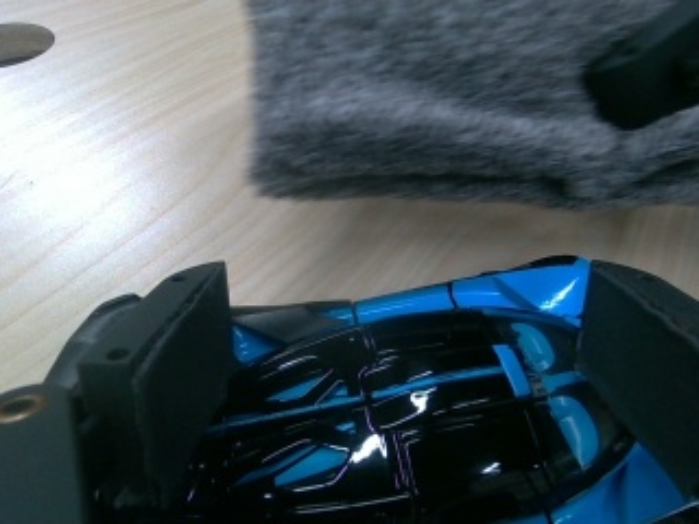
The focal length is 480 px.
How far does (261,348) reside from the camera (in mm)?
89

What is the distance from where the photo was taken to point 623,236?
166 millimetres

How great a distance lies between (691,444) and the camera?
0.212 feet

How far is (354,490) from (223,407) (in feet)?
0.09

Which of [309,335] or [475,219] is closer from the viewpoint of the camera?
[309,335]

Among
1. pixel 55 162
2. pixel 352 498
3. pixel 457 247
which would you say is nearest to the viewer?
pixel 352 498

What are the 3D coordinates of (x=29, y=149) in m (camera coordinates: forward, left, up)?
(0.186, 0.124, 0.044)

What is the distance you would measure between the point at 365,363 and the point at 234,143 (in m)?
0.13

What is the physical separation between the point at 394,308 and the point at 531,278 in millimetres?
36

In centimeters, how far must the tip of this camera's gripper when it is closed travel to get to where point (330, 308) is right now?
1.7

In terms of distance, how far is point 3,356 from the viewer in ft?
0.42

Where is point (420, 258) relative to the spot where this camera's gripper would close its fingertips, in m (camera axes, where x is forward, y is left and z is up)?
(0.043, -0.011, 0.009)

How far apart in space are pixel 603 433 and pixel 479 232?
0.09 metres

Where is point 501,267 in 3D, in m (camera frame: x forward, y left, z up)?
(0.154, -0.050, -0.002)

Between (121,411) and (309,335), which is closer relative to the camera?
(121,411)

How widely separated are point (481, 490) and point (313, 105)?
9.3cm

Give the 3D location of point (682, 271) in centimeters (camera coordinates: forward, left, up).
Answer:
(15.6, -11.3, -0.3)

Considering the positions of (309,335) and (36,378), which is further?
(36,378)

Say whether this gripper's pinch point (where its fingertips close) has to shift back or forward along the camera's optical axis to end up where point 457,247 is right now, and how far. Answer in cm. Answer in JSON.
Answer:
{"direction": "forward", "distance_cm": 4.6}

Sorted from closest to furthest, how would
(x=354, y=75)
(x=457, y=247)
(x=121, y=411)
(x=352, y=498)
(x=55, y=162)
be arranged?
(x=121, y=411)
(x=352, y=498)
(x=354, y=75)
(x=457, y=247)
(x=55, y=162)

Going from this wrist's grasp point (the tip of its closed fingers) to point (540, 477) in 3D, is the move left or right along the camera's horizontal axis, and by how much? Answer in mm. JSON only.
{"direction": "right", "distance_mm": 24}

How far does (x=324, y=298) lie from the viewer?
144 millimetres

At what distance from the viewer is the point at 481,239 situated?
0.16 metres

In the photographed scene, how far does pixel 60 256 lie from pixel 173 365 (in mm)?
107

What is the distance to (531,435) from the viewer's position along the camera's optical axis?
0.300ft

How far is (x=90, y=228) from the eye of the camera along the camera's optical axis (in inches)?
6.30

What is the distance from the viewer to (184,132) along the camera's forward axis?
7.75 inches
